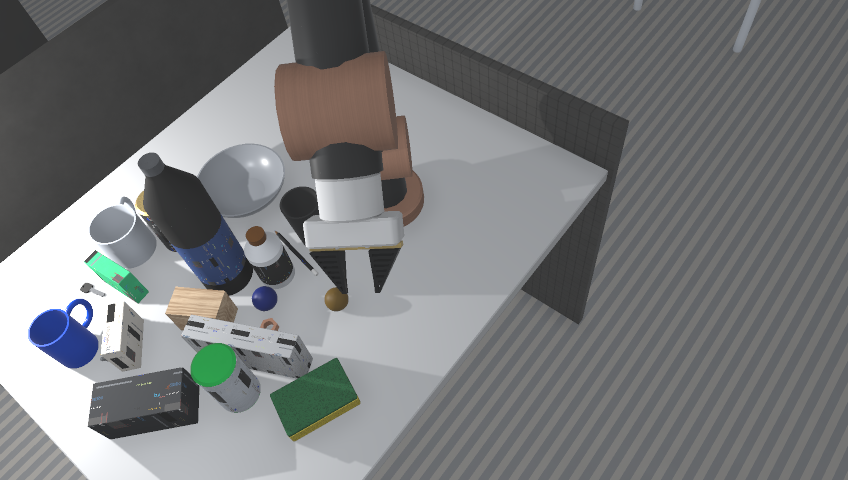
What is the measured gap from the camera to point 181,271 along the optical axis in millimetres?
1163

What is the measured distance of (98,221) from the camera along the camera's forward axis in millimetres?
1155

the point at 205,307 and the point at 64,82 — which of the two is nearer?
the point at 205,307

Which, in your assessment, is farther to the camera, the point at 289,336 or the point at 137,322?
the point at 137,322

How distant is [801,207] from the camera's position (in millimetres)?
1841

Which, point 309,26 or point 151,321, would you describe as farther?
point 151,321

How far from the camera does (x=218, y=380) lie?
35.83 inches

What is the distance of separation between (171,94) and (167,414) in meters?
0.771

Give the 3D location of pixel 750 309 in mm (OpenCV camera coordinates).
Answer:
(844, 180, 1692)

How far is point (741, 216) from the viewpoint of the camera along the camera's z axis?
72.64 inches

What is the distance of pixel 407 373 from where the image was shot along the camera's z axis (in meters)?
1.017

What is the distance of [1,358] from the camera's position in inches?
43.43

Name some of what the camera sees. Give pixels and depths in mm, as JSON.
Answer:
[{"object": "box", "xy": [144, 403], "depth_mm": 961}, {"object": "mug", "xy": [117, 226], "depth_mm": 1194}]

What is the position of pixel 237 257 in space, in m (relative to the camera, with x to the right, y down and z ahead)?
(-0.308, 0.029, 1.081)

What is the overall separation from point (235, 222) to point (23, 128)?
43.1cm

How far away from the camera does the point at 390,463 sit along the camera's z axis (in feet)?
5.157

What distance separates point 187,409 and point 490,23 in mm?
1855

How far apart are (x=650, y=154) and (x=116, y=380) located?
5.261ft
